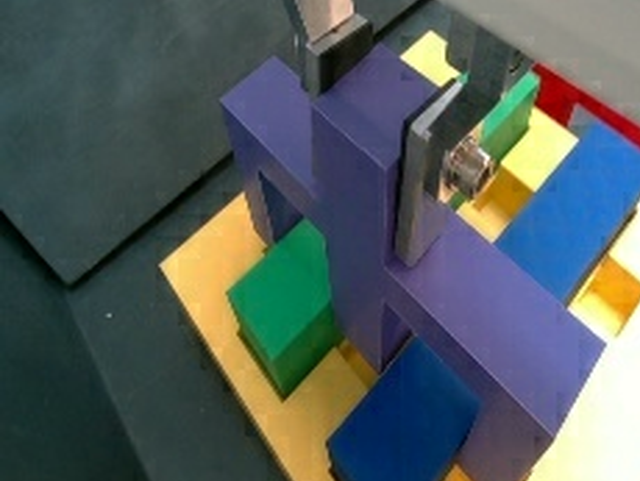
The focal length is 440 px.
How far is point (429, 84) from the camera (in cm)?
13.2
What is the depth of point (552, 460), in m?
0.192
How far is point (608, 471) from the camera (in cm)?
18.9
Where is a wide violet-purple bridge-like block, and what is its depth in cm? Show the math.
Location: (332, 159)
Edges: (264, 66), (564, 413)
Size in pixels = sqrt((564 - 264)^2 + (413 - 66)^2) = 459 px
Actual size: about 15.5 cm
Depth = focal length * actual size / size in pixels = 440 * 15.5 / 459 = 14.9 cm
